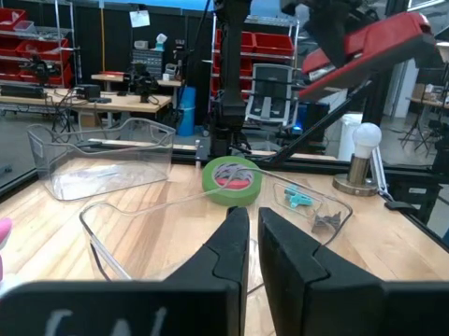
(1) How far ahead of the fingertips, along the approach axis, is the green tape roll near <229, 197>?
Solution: 401 mm
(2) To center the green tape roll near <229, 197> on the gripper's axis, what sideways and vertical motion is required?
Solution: left 7 mm / down 176 mm
